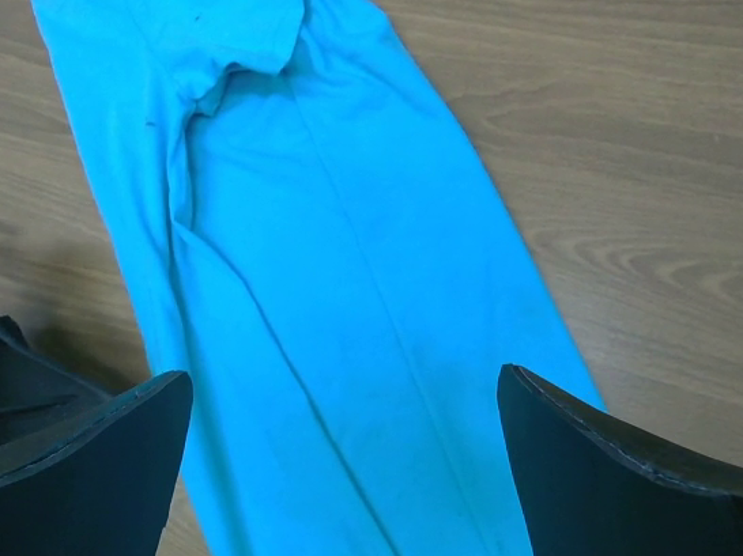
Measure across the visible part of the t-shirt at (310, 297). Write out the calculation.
Actual span ≈ 23.4 cm
Endpoints: (147, 350), (516, 232)
Apparent span = √((516 - 147)² + (350 - 232)²) = 387 px
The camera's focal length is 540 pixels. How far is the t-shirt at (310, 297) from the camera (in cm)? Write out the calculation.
Depth = focal length · actual span / apparent span = 540 · 23.4 / 387 = 32.7 cm
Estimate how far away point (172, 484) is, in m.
0.135
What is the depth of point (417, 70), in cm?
31.7
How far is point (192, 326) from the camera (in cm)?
33.4
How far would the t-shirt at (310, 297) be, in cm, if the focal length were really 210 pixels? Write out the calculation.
Depth = focal length · actual span / apparent span = 210 · 23.4 / 387 = 12.7 cm
